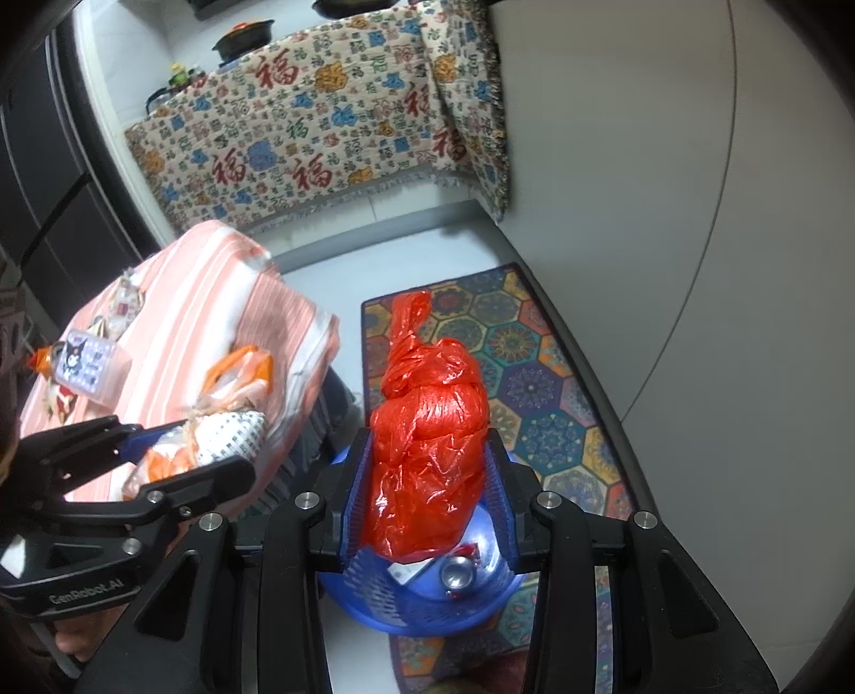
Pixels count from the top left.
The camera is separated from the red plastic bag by 4.0 inches.
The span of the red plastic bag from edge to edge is 1.6 inches.
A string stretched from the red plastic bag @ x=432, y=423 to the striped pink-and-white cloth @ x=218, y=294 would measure 10.3 inches.
